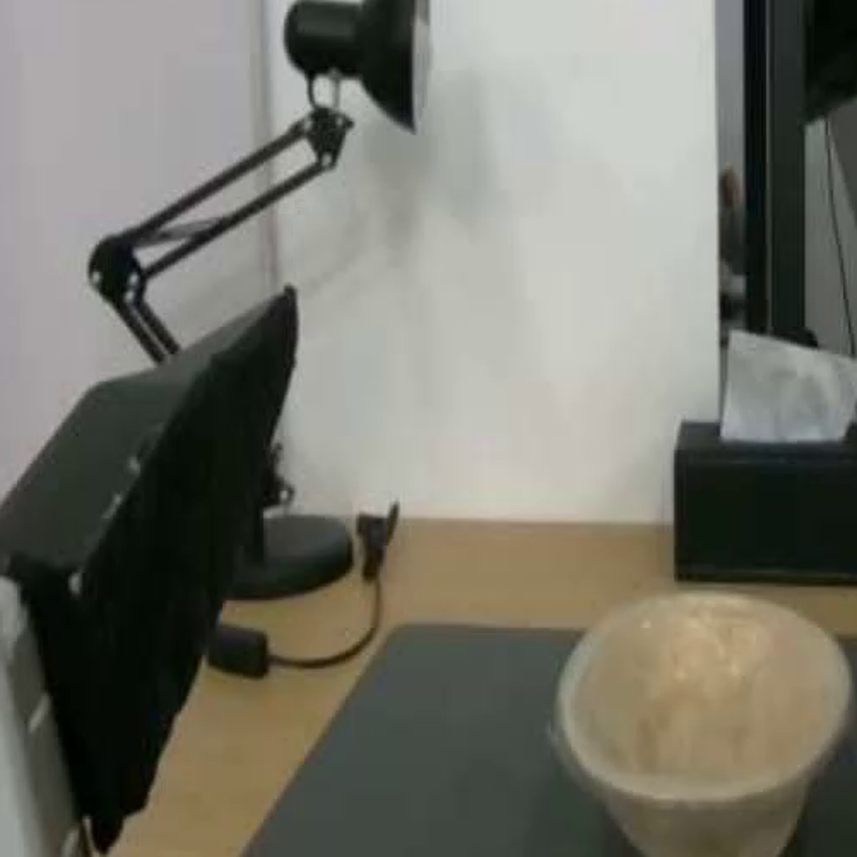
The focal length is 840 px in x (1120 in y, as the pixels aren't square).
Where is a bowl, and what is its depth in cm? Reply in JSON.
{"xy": [703, 717], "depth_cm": 50.9}
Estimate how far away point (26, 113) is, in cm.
102.6
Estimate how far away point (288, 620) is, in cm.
74.8
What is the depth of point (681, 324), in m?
0.931
